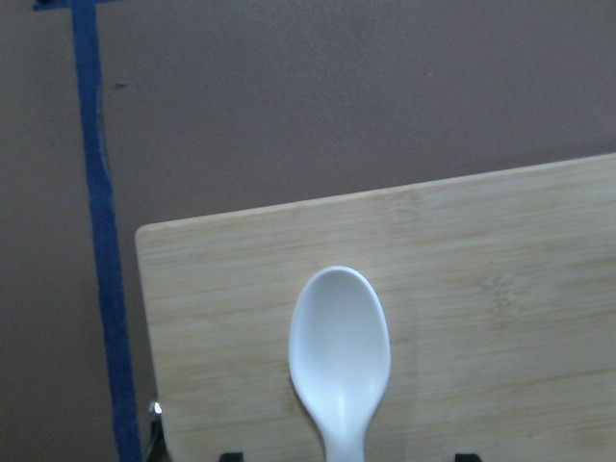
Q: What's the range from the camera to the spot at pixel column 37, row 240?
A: Looks like 0.172 metres.
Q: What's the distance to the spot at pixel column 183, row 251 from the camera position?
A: I'd say 0.156 metres.
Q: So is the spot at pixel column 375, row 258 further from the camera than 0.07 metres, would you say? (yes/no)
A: Yes.
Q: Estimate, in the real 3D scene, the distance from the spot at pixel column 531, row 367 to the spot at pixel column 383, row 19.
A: About 0.137 metres, straight-line.
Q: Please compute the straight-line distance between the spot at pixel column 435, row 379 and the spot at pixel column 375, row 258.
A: ~0.047 metres
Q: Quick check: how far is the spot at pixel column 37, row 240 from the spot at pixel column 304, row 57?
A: ~0.125 metres
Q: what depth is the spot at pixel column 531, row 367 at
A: It's 0.154 metres away.
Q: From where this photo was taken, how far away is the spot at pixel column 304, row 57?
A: Close to 0.169 metres.
